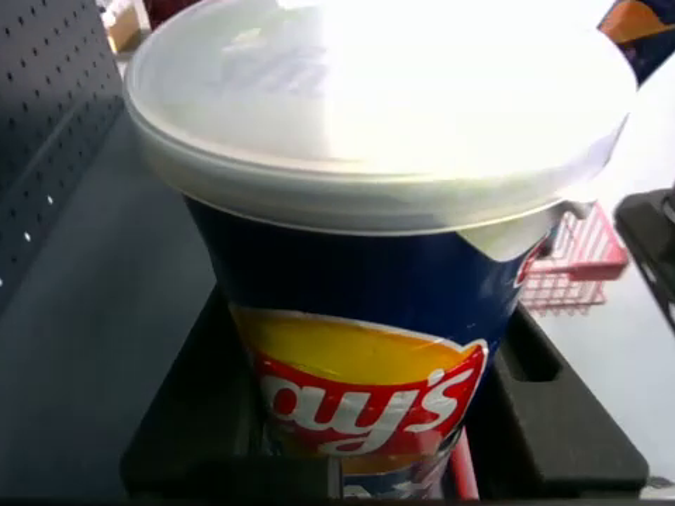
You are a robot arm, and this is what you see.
Which sits further from the lens, pixel (40, 104) or pixel (44, 339)? Tell me briefly.
Pixel (40, 104), it's more distant.
Let me know the depth of pixel (128, 397). [cm] A rough figure will do. Tell me briefly.
27 centimeters.
Based on this photo, what's the distance between pixel (44, 339) and pixel (40, 104)? [cm] A rough figure will do. Tell me briefly.
About 24 centimeters apart.
Which has the lower depth value, pixel (166, 252) or pixel (80, 366)? Tell me briefly.
Pixel (80, 366) sits closer.
What's the camera's distance to pixel (121, 246)? [cm] A rough figure will do. Tell me briefly.
Approximately 38 centimeters.
Could you check if pixel (121, 286) is closer to the camera than 80 centimeters? Write 1 for yes and 0 for no.
1
